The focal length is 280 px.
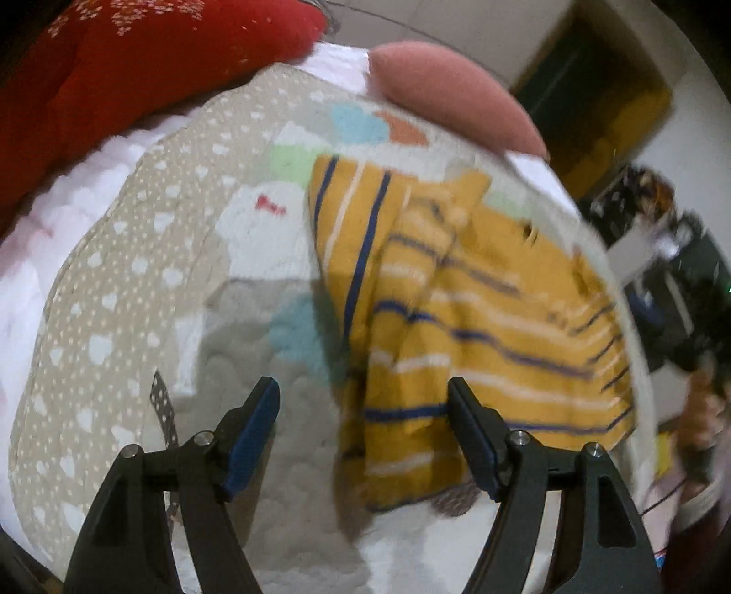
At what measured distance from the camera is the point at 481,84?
37.2cm

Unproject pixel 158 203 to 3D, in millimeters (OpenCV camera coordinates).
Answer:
(-141, -71, 147)

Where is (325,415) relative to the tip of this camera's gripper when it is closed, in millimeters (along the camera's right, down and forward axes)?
(-18, 19, 0)

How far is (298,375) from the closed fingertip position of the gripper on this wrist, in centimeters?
3.3

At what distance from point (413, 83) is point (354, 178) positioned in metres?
0.363

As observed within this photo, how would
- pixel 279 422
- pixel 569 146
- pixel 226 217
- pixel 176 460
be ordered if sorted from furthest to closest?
1. pixel 569 146
2. pixel 226 217
3. pixel 279 422
4. pixel 176 460

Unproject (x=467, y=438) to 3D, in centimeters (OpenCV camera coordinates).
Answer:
(3.6, 4.6, 8.4)

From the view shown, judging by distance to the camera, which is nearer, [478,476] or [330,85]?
[478,476]

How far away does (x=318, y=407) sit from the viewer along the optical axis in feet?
0.431

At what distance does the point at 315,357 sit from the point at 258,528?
3.65 inches

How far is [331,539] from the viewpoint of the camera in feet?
0.313

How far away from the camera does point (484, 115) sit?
401mm

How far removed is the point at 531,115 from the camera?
6.918ft

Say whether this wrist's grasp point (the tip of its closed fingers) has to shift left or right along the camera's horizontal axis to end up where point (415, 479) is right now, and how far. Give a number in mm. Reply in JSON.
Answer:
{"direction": "right", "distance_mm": 21}

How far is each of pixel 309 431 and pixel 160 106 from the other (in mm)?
349

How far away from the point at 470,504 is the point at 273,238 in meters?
0.207

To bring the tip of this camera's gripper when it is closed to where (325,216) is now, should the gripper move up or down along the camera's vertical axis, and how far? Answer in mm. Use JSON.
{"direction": "up", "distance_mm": 89}

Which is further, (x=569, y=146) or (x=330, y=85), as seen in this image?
(x=569, y=146)

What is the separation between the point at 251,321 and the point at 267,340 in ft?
0.045

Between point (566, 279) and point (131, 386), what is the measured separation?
40.4cm

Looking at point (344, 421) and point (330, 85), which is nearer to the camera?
point (344, 421)

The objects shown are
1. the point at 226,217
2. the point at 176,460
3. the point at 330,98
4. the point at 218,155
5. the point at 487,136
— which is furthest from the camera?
the point at 487,136

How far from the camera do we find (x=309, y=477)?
0.361 feet

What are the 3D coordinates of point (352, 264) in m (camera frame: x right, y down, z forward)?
(-0.005, -0.022, 0.148)

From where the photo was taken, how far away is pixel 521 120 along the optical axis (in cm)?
40.4

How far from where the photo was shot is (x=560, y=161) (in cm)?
207.8

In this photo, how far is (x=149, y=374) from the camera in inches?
4.04
